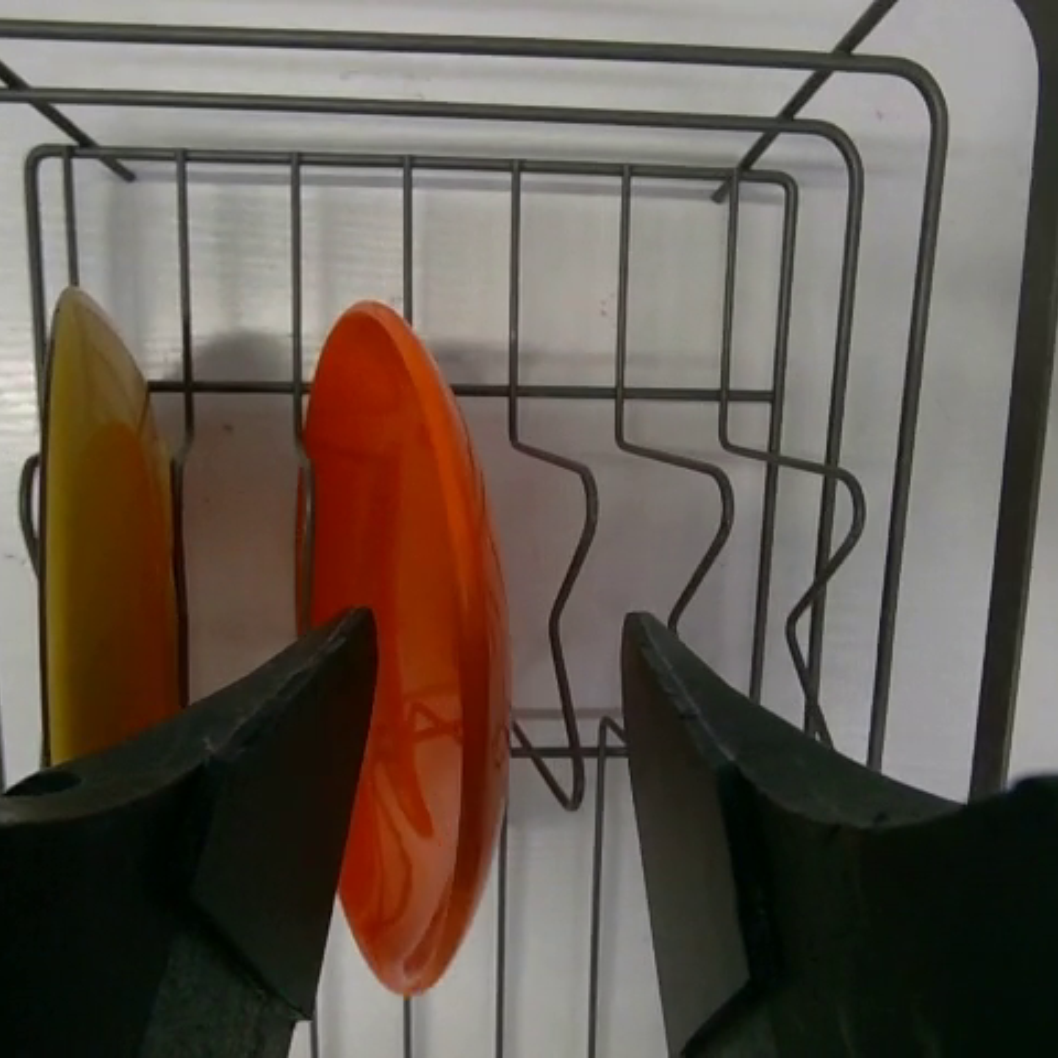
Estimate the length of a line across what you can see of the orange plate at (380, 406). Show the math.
Actual span: about 12.8 cm
Edges: (393, 312), (426, 988)
Span in the image = sqrt((426 - 393)^2 + (988 - 312)^2) = 677 px
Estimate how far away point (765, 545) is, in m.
0.272
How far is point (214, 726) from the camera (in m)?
0.092
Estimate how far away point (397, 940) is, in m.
0.174
